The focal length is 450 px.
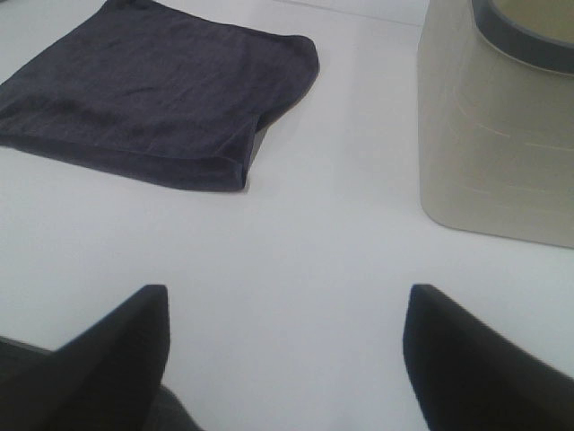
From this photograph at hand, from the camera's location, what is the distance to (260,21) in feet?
2.101

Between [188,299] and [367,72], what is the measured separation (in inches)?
14.71

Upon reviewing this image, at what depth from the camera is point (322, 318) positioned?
1.240 feet

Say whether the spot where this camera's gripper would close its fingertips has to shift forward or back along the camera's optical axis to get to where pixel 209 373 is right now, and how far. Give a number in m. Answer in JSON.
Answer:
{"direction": "forward", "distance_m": 0.226}

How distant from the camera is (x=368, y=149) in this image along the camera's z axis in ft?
1.645

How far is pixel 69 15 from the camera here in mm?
620

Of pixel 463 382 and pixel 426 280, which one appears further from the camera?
pixel 426 280

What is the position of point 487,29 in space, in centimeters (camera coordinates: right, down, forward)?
(13.3, -11.4, 30.2)

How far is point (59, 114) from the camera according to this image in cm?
50.5

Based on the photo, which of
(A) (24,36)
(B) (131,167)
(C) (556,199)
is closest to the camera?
(C) (556,199)

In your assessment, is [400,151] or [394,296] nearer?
[394,296]

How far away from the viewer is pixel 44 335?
0.356 m

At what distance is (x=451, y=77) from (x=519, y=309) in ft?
0.687

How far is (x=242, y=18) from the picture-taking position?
2.112ft

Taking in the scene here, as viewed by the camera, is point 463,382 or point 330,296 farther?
point 330,296

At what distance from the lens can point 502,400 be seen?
7.3 cm

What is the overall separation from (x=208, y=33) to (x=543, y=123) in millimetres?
449

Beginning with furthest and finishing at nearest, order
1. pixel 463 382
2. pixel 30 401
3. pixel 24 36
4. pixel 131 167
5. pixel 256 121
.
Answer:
pixel 24 36 → pixel 256 121 → pixel 131 167 → pixel 463 382 → pixel 30 401

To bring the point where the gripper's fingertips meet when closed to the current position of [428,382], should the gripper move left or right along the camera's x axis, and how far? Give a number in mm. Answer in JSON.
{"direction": "right", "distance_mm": 33}

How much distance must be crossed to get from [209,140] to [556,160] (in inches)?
12.91

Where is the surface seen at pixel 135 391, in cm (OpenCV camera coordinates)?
(-3.2, 4.1, 9.7)

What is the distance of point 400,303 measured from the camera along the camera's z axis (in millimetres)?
390

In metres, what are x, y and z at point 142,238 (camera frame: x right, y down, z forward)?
(-0.134, 0.035, 0.415)

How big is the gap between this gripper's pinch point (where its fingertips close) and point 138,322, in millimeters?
40

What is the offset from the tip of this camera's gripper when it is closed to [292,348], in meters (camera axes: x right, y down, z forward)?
(0.004, 0.088, 0.241)

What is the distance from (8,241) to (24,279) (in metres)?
0.046

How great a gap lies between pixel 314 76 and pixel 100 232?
0.320 meters
